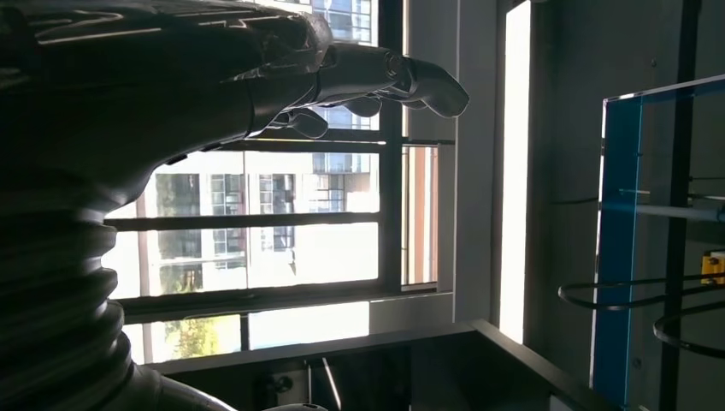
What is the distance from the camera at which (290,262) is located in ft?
9.805

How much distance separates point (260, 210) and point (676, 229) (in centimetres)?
256.3

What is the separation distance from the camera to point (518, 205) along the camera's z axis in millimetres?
1903

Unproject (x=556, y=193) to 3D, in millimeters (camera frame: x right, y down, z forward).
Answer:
(1247, -94, 2363)

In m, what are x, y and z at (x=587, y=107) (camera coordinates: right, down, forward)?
(1.334, -0.591, 2.165)

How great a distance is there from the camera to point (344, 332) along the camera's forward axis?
3.014 metres

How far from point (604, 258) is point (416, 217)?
5.622ft

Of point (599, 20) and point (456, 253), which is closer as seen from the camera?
point (599, 20)

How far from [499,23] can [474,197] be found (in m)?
1.373

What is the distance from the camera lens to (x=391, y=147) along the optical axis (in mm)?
3045

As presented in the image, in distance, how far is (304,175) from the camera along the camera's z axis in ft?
9.768

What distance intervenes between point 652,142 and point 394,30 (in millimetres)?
1967

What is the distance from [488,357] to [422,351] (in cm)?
9.7

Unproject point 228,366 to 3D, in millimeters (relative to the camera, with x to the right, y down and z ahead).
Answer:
(-175, 209, 482)

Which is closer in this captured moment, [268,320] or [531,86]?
[531,86]

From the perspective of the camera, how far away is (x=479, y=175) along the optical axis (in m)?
2.898

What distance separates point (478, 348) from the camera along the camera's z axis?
1.854 ft

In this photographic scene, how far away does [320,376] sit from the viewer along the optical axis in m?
0.513

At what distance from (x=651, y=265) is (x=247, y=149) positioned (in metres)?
2.631

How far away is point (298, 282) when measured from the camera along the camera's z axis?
300.8 cm

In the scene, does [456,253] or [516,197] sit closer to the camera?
[516,197]
